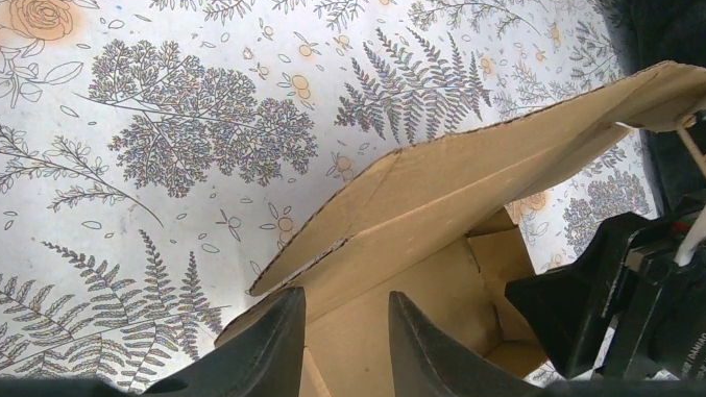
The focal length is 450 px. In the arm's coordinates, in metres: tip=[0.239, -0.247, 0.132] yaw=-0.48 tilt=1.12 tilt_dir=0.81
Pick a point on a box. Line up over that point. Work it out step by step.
Box: at (459, 254)
Going straight down, the gripper lands at: (242, 307)
Offset right in the image ≈ 0.163 m
Offset up in the image ≈ 0.043 m
Image right, in the arm's axes = (cos(yaw), sin(yaw)) = (cos(-0.48), sin(-0.48)) = (0.887, -0.462)
Image up, in the arm's axes = (-sin(yaw), cos(yaw)) = (0.462, 0.887)
Move = offset right × image right + offset up × image up = 0.163 × (0.887, -0.462) + 0.043 × (0.462, 0.887) = (0.164, -0.037) m
Goal = tip + move = (0.239, -0.247) + (0.164, -0.037) = (0.403, -0.284) m
Distance to move = √(0.164² + (-0.037)²) = 0.168 m
Lined up before moving (within 0.02 m)? 0.168 ≥ 0.02, so no
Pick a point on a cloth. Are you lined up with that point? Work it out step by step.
Cloth: at (146, 123)
Going straight down, the gripper lands at: (242, 307)
Offset right in the image ≈ -0.059 m
Offset up in the image ≈ 0.099 m
Image right, in the arm's axes = (cos(yaw), sin(yaw)) = (cos(-0.48), sin(-0.48)) = (0.887, -0.462)
Image up, in the arm's axes = (-sin(yaw), cos(yaw)) = (0.462, 0.887)
Move = offset right × image right + offset up × image up = -0.059 × (0.887, -0.462) + 0.099 × (0.462, 0.887) = (-0.007, 0.115) m
Goal = tip + move = (0.239, -0.247) + (-0.007, 0.115) = (0.232, -0.132) m
Distance to move = √((-0.007)² + 0.115²) = 0.115 m
Lined up (within 0.02 m)? 0.115 ≥ 0.02, so no
